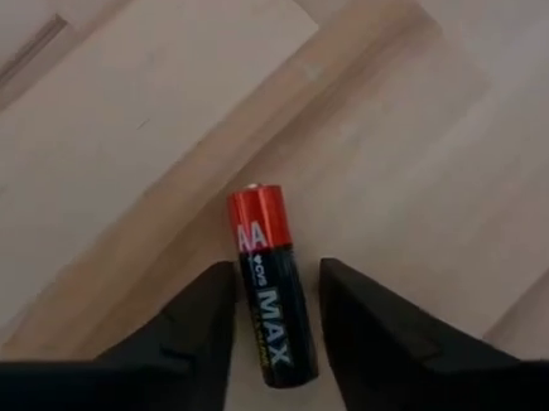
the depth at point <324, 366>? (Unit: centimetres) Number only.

11.1

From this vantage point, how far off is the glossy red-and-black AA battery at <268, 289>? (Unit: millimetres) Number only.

98

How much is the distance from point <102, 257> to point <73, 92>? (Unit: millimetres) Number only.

46

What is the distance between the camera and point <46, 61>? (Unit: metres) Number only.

0.109

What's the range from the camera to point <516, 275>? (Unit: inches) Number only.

4.7

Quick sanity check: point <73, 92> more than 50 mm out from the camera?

Yep.

